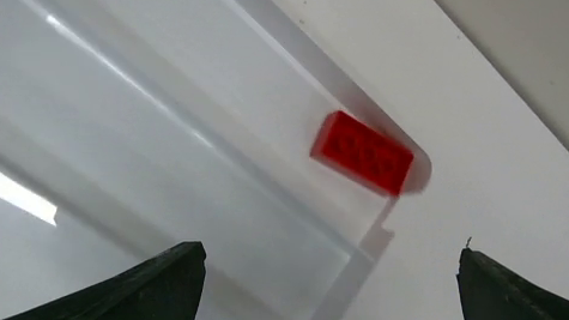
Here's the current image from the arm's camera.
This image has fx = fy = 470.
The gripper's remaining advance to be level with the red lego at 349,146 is 14.0 centimeters.
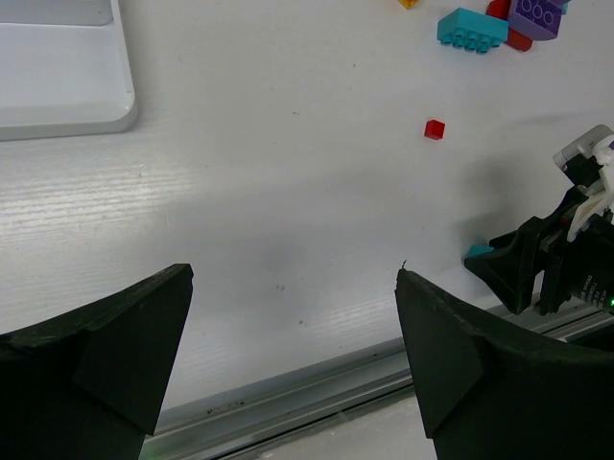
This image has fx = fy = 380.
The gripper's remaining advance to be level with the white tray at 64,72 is 18.5 centimeters.
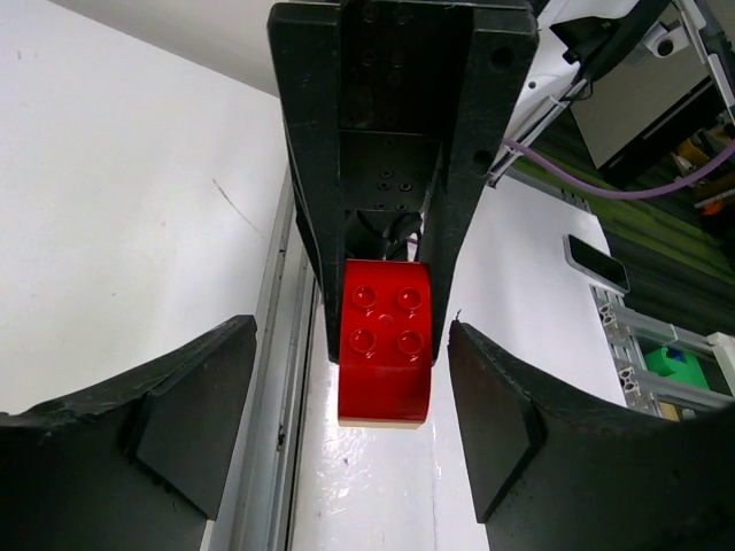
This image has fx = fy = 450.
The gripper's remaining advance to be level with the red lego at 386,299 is 1.6 centimeters.
